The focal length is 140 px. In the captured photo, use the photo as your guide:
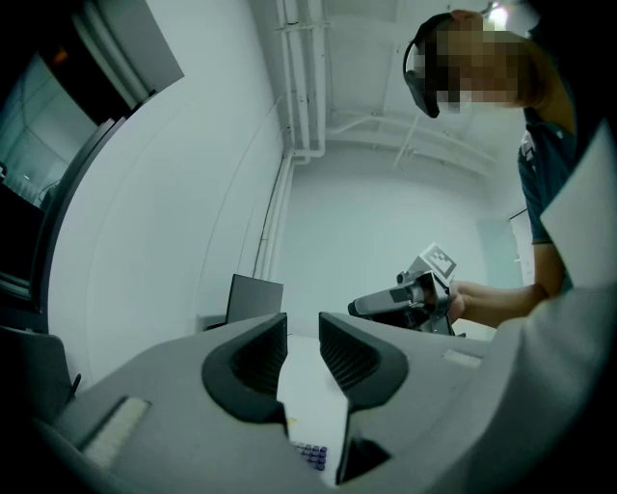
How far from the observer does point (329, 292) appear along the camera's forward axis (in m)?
1.378

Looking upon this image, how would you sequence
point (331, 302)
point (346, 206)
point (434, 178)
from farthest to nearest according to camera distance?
point (434, 178)
point (346, 206)
point (331, 302)

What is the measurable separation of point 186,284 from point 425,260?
2.429 feet

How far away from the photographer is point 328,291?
138.0cm

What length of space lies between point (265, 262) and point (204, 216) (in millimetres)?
651

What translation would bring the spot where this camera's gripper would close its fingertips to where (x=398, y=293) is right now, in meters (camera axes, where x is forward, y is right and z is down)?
(0.064, 0.116, 0.013)

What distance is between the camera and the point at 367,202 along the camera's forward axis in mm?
1700

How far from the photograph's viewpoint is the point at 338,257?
148.3 centimetres

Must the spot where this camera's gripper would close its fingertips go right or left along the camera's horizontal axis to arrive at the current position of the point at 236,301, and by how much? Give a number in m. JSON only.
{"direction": "left", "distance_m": 0.267}

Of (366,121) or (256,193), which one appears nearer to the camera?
(256,193)

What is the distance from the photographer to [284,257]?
58.23 inches

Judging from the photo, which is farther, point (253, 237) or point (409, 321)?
point (253, 237)

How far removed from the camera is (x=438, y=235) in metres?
1.561

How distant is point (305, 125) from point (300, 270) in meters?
1.541

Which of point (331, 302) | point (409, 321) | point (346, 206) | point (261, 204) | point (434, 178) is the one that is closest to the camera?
point (409, 321)

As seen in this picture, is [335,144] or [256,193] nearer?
[256,193]

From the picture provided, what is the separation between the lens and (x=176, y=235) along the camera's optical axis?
426 millimetres

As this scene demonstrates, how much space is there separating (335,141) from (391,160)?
3.224 ft

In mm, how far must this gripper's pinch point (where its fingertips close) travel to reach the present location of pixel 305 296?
1334

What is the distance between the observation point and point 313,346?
1.050m

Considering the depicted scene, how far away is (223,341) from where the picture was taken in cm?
6.4

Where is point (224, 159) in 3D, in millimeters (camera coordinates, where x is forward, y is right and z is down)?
(627, -428, -440)

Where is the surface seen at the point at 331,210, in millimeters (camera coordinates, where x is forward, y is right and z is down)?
(1653, 276, -399)

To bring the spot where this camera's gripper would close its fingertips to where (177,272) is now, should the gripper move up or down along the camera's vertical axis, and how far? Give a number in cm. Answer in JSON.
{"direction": "down", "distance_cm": 5.0}

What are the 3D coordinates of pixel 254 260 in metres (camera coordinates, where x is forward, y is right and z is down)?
(1.113, -0.423, 0.126)

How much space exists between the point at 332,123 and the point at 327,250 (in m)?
1.794

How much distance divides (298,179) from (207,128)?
142.5 centimetres
